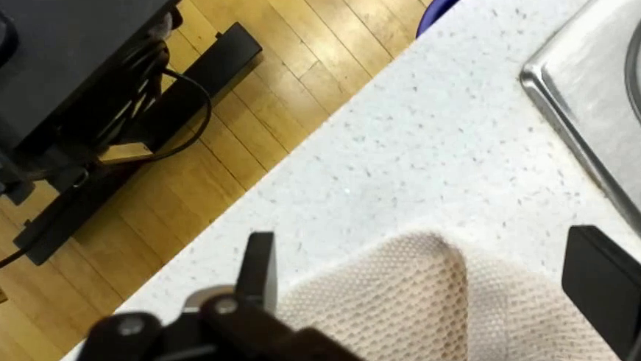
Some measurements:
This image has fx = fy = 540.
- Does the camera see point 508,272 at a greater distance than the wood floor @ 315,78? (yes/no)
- no
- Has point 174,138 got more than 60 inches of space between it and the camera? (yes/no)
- no
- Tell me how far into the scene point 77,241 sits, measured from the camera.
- Depth: 113.7 centimetres.
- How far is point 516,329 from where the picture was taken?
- Roughly 24.1 centimetres from the viewpoint.
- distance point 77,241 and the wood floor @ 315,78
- They're about 60.9 centimetres apart.
